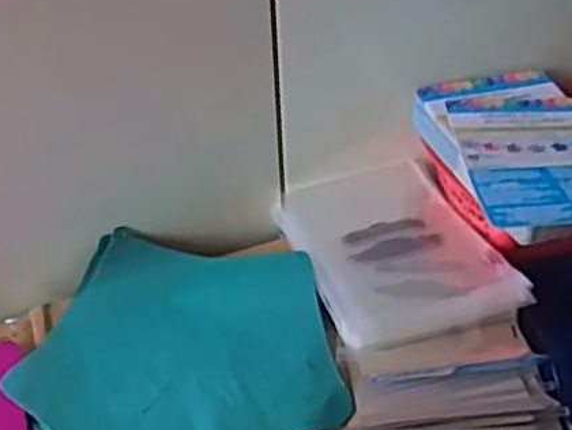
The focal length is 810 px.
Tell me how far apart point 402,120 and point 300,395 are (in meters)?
0.286

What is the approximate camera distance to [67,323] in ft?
2.069

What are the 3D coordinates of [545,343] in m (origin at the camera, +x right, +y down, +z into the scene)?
(0.187, 0.093, 0.597)

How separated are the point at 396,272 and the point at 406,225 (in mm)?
61

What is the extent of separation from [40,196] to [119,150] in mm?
84

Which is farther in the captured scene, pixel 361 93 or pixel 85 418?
pixel 361 93

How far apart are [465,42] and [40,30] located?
14.51 inches

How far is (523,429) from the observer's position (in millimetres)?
525

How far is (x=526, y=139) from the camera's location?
0.638m

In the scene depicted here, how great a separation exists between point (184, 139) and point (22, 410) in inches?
11.56

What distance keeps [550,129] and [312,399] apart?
0.286m

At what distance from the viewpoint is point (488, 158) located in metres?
0.617

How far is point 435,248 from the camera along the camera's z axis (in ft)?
2.172

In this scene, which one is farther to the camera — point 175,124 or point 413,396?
point 175,124

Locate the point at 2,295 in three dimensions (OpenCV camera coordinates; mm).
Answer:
(-236, 67, 662)

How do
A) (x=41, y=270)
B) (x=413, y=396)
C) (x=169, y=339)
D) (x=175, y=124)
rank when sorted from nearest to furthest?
(x=413, y=396) → (x=169, y=339) → (x=41, y=270) → (x=175, y=124)

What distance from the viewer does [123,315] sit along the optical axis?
628mm

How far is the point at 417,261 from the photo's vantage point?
64.6cm

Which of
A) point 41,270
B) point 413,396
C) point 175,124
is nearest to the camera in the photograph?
point 413,396

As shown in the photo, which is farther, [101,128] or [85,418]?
[101,128]

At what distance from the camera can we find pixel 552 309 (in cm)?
60.1

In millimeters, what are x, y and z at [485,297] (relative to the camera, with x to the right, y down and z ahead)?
(147, 61, 609)

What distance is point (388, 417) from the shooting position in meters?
0.542
